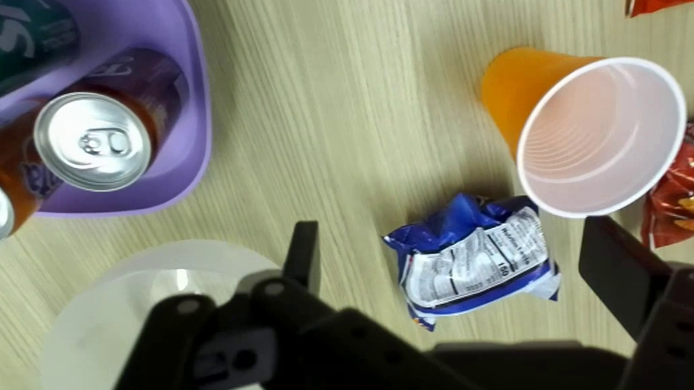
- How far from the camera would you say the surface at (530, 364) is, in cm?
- Roughly 9.2 cm.
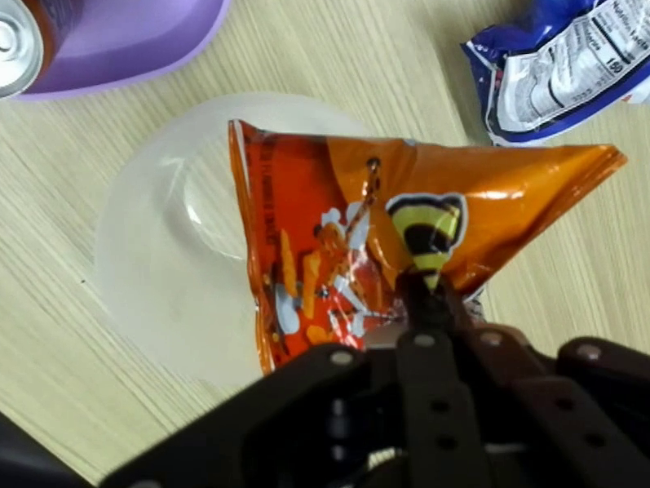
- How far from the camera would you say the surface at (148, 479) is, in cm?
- Roughly 8.8 cm.
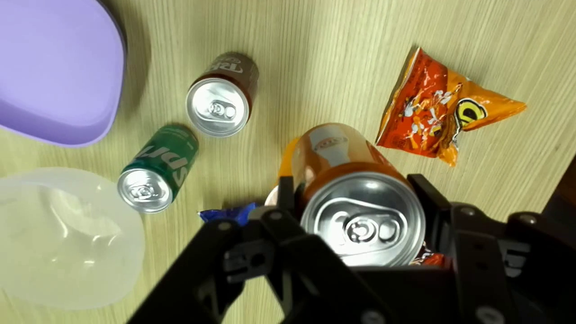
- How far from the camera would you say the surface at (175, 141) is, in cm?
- Roughly 36.3 cm.
